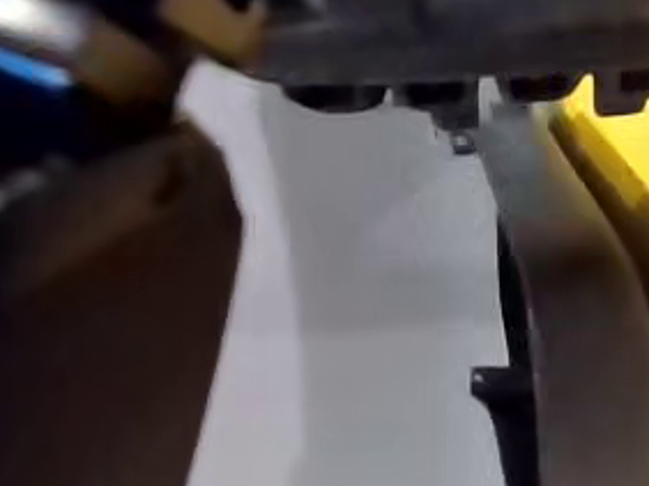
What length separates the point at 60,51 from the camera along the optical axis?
5.0 cm

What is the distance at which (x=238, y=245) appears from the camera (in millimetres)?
73

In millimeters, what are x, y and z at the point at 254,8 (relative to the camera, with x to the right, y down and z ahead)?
(-6, -20, 60)

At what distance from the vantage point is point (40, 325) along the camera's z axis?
0.049 metres

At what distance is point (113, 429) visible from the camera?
0.059 metres

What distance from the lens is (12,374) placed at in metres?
0.048

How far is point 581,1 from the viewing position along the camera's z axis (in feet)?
0.187

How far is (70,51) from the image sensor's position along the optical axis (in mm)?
50

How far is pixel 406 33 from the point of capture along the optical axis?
0.223 ft

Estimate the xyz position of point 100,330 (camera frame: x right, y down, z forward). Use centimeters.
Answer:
(-1.6, 0.7, 5.5)

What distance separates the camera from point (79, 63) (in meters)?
0.051

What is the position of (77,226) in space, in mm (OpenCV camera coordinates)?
(-16, -1, 50)
